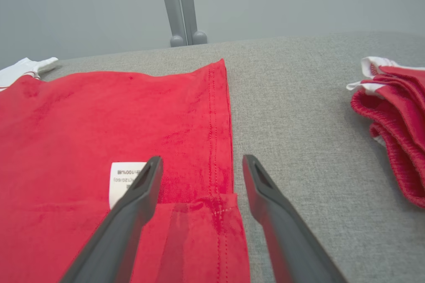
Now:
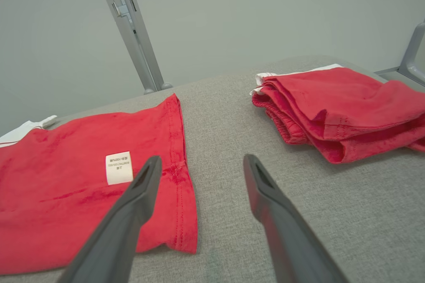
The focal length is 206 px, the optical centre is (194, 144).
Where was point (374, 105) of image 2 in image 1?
out of view
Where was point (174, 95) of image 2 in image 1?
[221, 61]
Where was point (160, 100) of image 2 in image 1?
[198, 62]
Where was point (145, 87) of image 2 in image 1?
[173, 33]
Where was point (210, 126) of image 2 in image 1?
[272, 128]
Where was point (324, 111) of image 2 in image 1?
out of view
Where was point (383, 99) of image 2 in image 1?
out of view
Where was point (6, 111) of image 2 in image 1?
[9, 38]
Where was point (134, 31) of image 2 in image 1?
out of view
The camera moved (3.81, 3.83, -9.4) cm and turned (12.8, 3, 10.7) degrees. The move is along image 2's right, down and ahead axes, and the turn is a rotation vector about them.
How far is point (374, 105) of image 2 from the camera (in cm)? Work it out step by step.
In image 1: out of view, so can't triangulate
Depth by eye: about 20.2 cm
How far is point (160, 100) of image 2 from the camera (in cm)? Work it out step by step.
In image 1: (198, 62)
Lens distortion: small
Corrected for the turn = (198, 62) rotated by (-12.8, -3, -10.7) degrees = (177, 113)
Disparity in x = 177 - 160 = 17 px
Pixels from centre = 177 - 194 = -17 px
Depth = (focal length * move right - pixels from centre * move ahead) / disparity = (206 * 3.81 - (-17) * (-9.4)) / 17 = (784.86 - 159.8) / 17 = 625.06 / 17 = 36.8 cm
